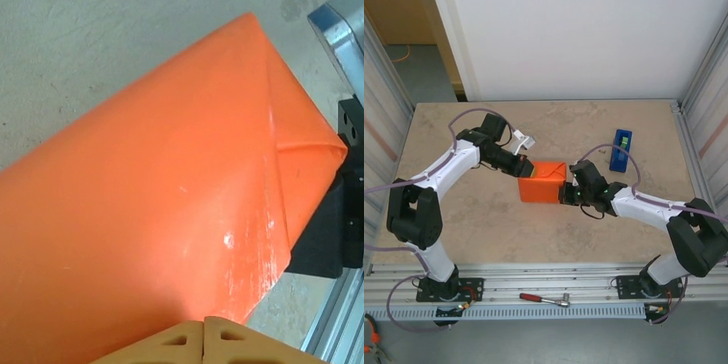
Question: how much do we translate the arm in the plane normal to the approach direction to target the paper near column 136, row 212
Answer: left 1.5cm, up 3.2cm

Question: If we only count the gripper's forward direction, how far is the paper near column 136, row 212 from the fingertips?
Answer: 0.6cm

